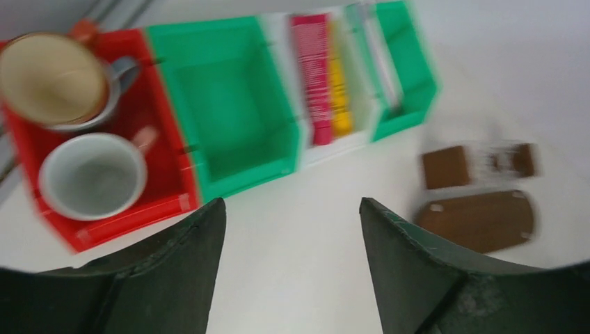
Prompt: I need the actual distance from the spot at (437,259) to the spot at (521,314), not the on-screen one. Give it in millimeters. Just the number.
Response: 26

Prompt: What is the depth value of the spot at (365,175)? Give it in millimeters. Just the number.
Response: 453

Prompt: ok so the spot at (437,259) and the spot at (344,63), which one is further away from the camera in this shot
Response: spot at (344,63)

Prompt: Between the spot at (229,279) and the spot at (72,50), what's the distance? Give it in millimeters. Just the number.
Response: 270

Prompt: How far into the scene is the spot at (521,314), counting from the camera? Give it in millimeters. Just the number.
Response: 46

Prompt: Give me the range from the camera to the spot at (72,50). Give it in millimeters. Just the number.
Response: 219

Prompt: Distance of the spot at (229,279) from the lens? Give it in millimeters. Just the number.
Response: 352

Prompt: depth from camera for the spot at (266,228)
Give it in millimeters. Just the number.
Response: 379

